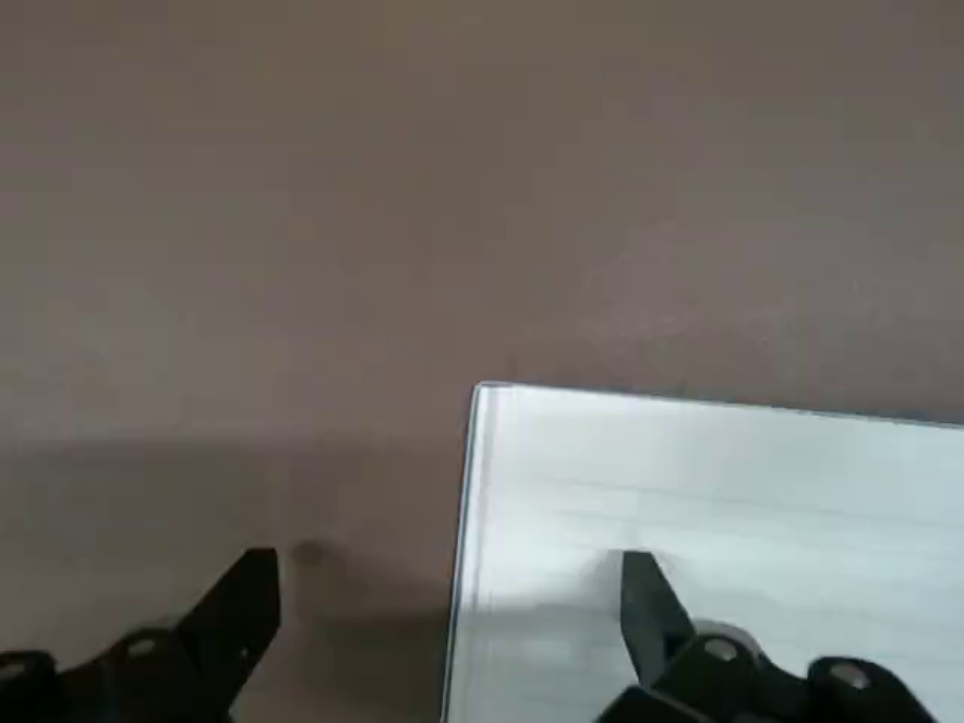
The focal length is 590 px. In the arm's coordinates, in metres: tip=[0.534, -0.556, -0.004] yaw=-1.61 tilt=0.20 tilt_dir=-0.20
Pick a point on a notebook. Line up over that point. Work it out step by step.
Notebook: at (808, 530)
Where the gripper would land: (453, 559)
Offset right in the picture: about 0.090 m
Offset up in the picture: about 0.010 m
Picture right, in the arm's axes = (cos(yaw), sin(yaw)) = (cos(-1.61), sin(-1.61)) = (-0.039, -0.999)
Picture up, in the arm's axes = (-sin(yaw), cos(yaw)) = (0.999, -0.039)
Move = offset right * picture right + offset up * picture up = 0.090 * (-0.039, -0.999) + 0.010 * (0.999, -0.039) = (0.006, -0.090) m
Target = tip + move = (0.534, -0.556) + (0.006, -0.090) = (0.540, -0.646) m
Length of the move = sqrt(0.006^2 + (-0.090)^2) = 0.090 m
Already lined up (within 0.02 m)? 0.090 >= 0.02, so no
